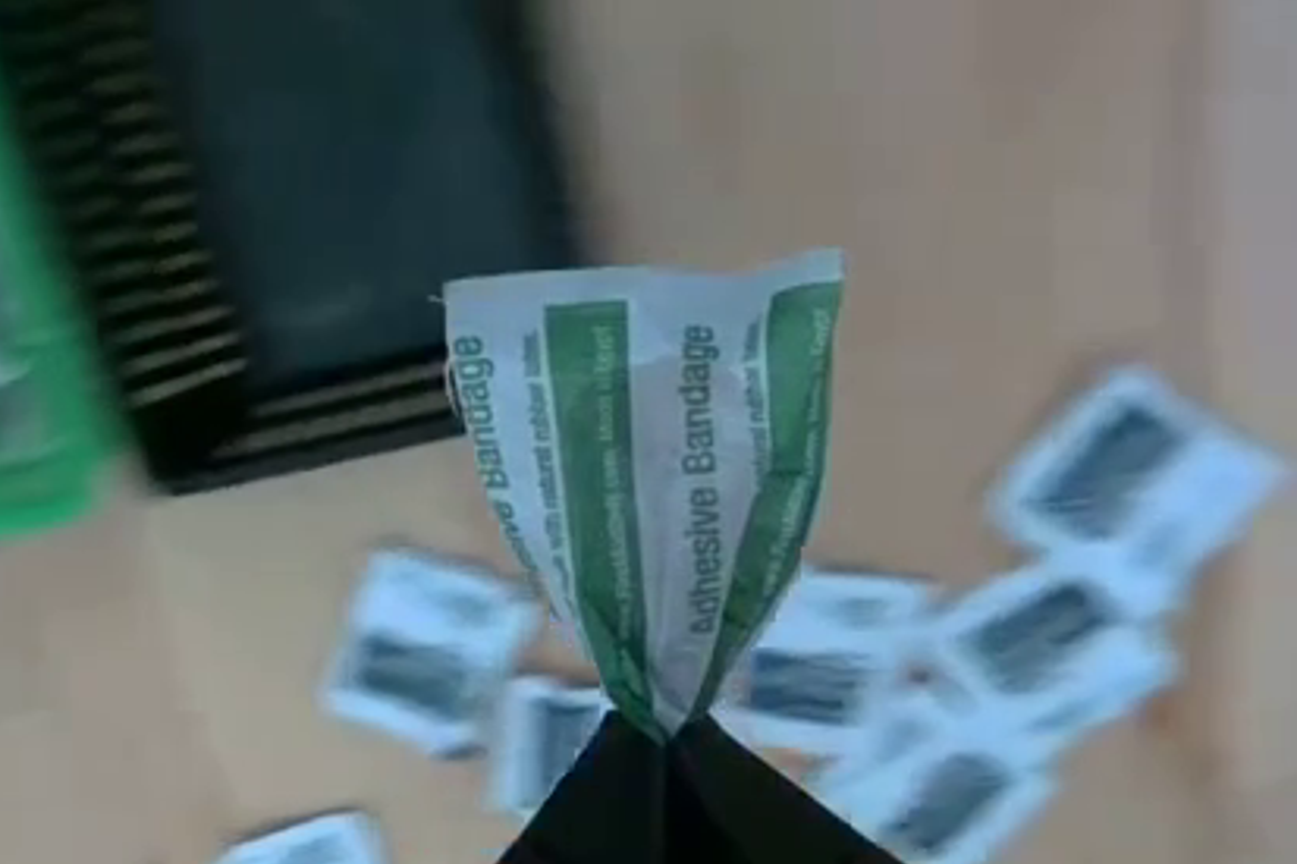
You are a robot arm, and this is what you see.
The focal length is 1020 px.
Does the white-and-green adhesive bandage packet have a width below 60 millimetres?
Yes

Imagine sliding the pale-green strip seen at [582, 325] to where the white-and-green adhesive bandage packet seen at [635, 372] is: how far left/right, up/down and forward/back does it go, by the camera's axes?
5 millimetres to the right, then 4 millimetres down, then 0 millimetres forward

